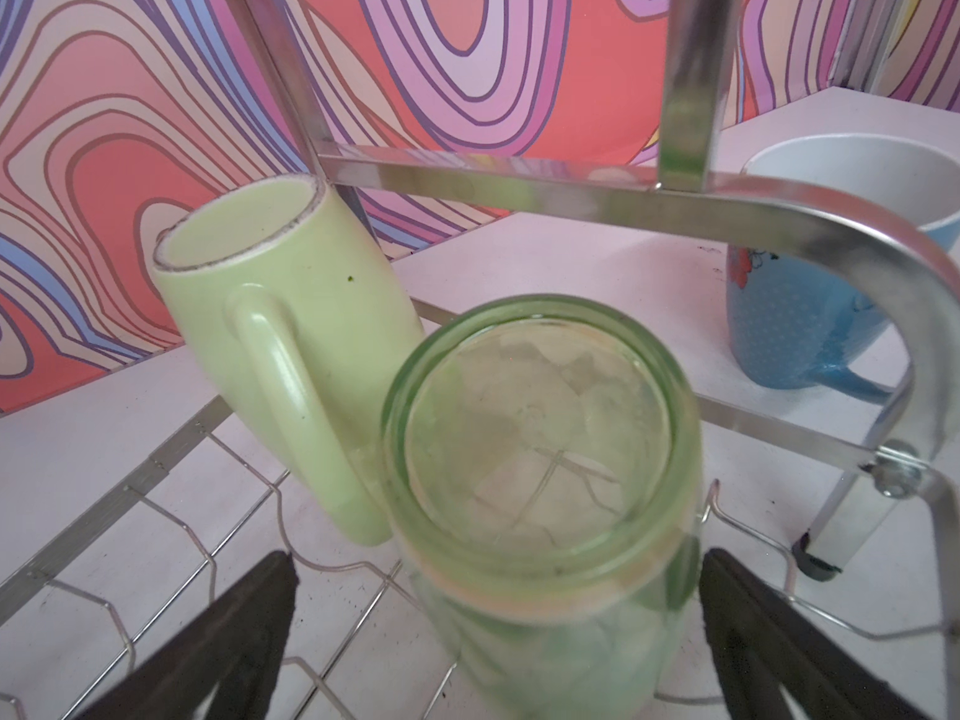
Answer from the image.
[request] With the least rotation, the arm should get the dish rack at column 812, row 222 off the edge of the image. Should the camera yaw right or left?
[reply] left
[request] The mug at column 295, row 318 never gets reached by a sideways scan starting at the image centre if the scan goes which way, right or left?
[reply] right
